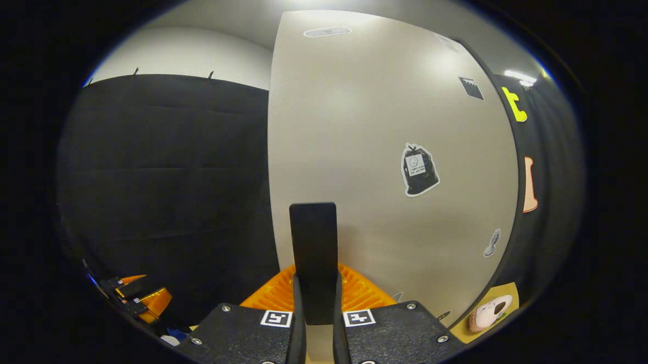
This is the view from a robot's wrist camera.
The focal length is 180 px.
1. Need depth of pixel 395,112 from the camera.
Estimated at 140 millimetres.
2. What's the range from the camera to pixel 317,138?
Approximately 167 millimetres.
3. Measure how far pixel 462,209 and pixel 317,138 are from each other.
Roughly 155 millimetres in a straight line.
4. Say which is nearer to the lens: pixel 368,208 or pixel 181,250.
Pixel 368,208 is closer to the camera.
5. From this vantage point, how far off is pixel 289,130?
Around 181 millimetres.
